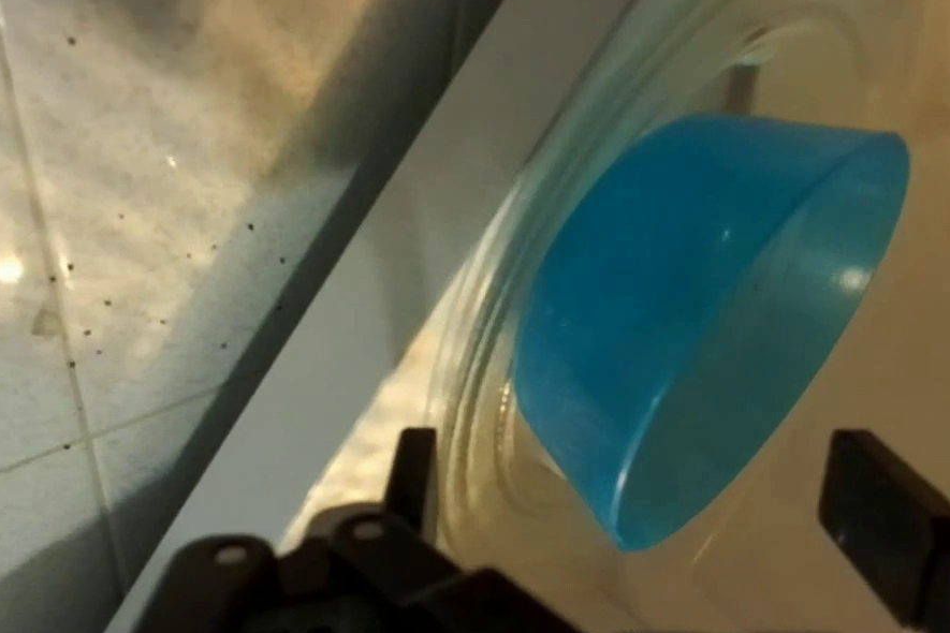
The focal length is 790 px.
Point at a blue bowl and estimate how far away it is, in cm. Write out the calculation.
Pixel: (649, 283)
Endpoints: (561, 470), (819, 126)
Apparent size = √((819 - 561)² + (470 - 126)²) = 430 px
Actual size ≈ 9.5 cm
Depth = focal length · actual size / apparent size = 790 · 9.5 / 430 = 17.5 cm
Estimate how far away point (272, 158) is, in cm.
18.4
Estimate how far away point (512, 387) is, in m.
0.203
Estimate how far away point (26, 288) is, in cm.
16.0
